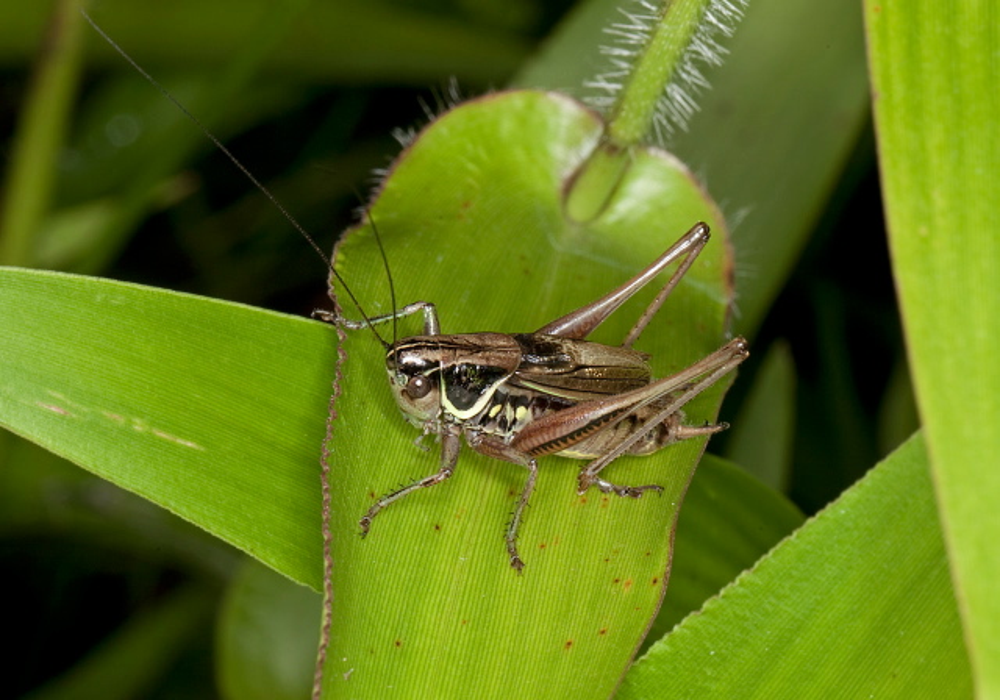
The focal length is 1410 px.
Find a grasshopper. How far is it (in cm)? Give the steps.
Position in the image: (527, 375)
Edge pixels: (82, 10), (714, 432)
Span in pixels = √((714 − 82)² + (432 − 10)²) = 760 px
Physical span ≈ 3.8 cm
Distance = focal length × physical span / span in pixels = 1410 × 3.8 / 760 = 7.0 cm
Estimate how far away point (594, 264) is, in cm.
7.0
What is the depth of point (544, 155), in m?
0.071
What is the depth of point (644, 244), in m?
0.071
